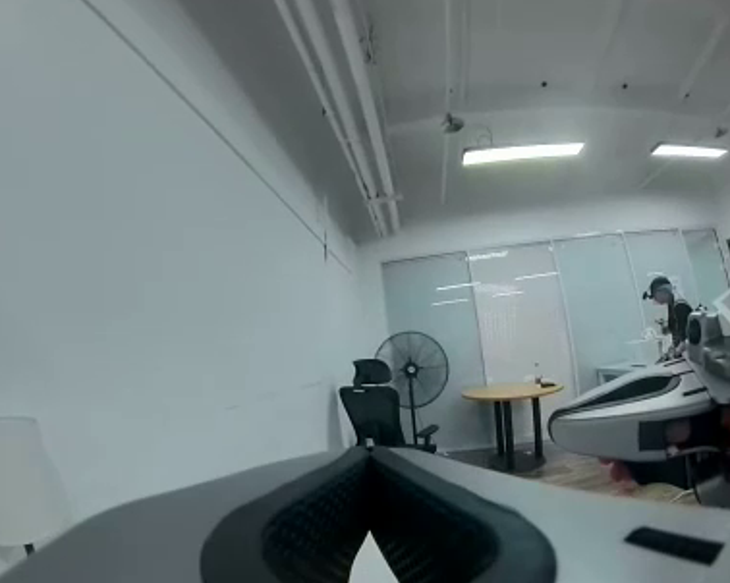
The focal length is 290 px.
1. Quick one: depth of the spot at pixel (250, 255)?
1.27 m
2. So how far is the spot at pixel (250, 255) from the spot at pixel (364, 344)?
2.33 m
3. how far between the spot at pixel (350, 286) and the spot at pixel (541, 85)
2.99 m
4. I want the depth gap: how far behind the spot at pixel (273, 433) is the spot at pixel (348, 224)?
2.29 m
5. distance camera the spot at pixel (543, 470)
2.09 m
6. Give an estimate of the distance between the spot at pixel (273, 433) and the spot at pixel (348, 224).
2.72 m
7. Could you estimate how far the spot at pixel (350, 286) is from the camera?
3.16 m
8. What's the camera's distance to the spot at pixel (364, 344)?
3.40 m
